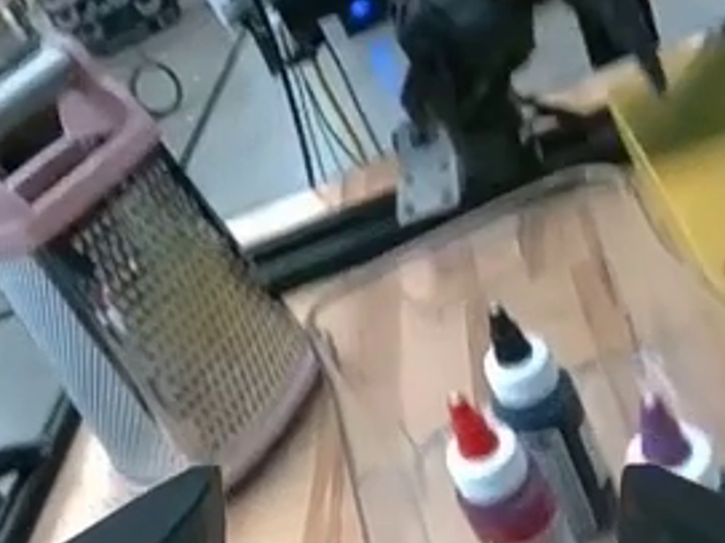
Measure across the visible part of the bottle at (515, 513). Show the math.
Real size: about 3.1 cm
Opposite edges: (480, 536), (550, 491)
Size in the image = sqrt((550 - 480)^2 + (536 - 491)^2) = 83 px
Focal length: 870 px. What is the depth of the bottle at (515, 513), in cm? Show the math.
Depth = focal length * real size / size in the image = 870 * 3.1 / 83 = 32.5 cm
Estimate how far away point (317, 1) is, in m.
0.94
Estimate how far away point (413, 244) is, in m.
0.66
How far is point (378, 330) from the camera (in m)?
0.59
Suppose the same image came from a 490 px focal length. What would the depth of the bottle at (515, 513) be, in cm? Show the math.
Depth = focal length * real size / size in the image = 490 * 3.1 / 83 = 18.3 cm
